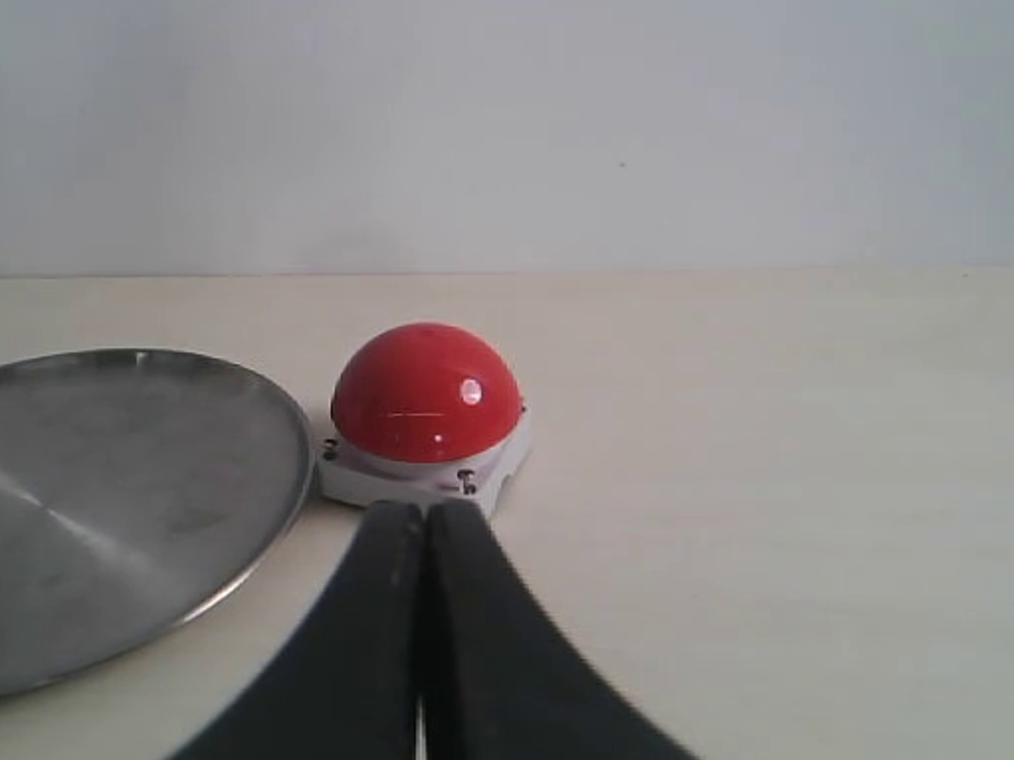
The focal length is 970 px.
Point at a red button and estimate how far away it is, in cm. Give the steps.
Position in the image: (424, 394)
Edges: (335, 392), (519, 392)
Size in pixels = 519 - 335 = 184 px
Physical size ≈ 8.9 cm
Depth = focal length × physical size / size in pixels = 970 × 8.9 / 184 = 46.9 cm
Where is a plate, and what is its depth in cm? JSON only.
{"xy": [32, 517], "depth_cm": 47.8}
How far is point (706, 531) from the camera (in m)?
0.449
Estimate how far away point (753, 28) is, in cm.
62.8
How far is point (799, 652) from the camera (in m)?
0.381
